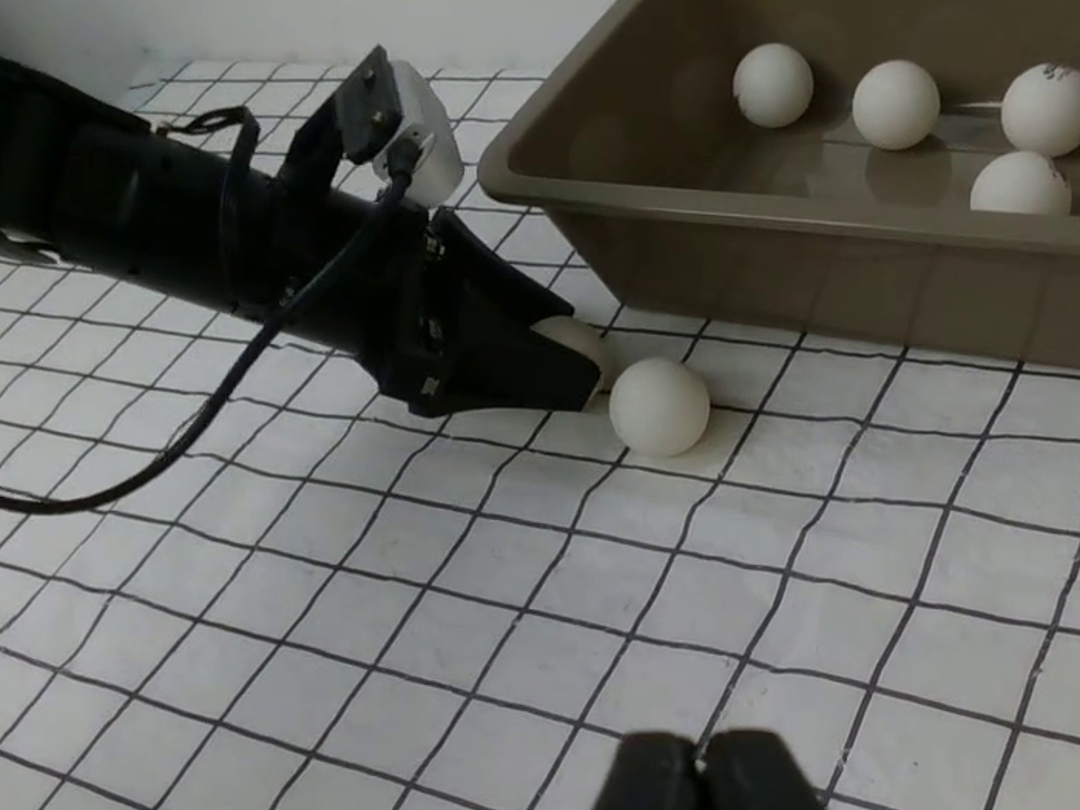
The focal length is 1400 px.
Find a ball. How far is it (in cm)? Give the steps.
Location: (895, 99)
Edges: (855, 125), (935, 85)
Size in the image = sqrt((935 - 855)^2 + (125 - 85)^2) = 89 px
Actual size ≈ 4.2 cm
Distance from the camera = focal length * actual size / size in the image = 1400 * 4.2 / 89 = 66.1 cm
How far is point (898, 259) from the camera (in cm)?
53.5
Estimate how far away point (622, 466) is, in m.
0.595
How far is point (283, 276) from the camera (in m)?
0.520
